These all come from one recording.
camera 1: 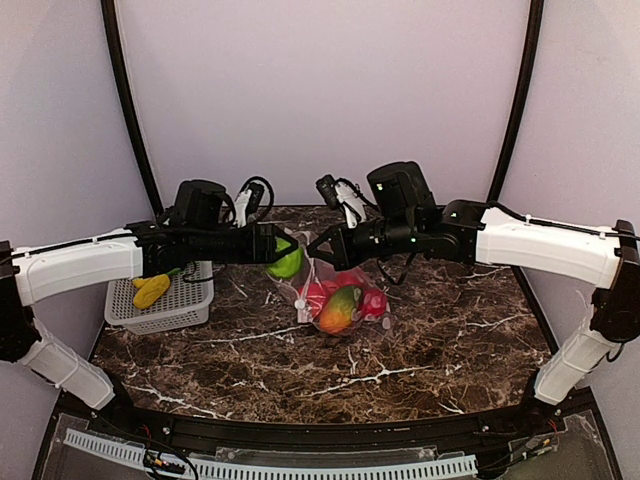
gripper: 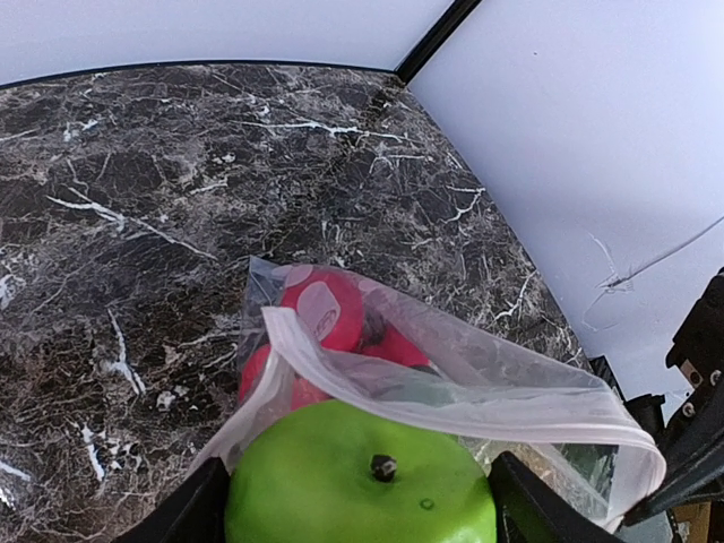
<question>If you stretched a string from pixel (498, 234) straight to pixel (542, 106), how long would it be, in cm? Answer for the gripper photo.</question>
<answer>26.2 cm.</answer>
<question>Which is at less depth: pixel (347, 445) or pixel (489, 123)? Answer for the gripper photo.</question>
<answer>Pixel (347, 445).</answer>
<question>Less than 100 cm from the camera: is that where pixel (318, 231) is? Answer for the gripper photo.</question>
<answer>Yes.</answer>
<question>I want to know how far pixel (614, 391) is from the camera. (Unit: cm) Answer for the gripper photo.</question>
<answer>61.9 cm.</answer>
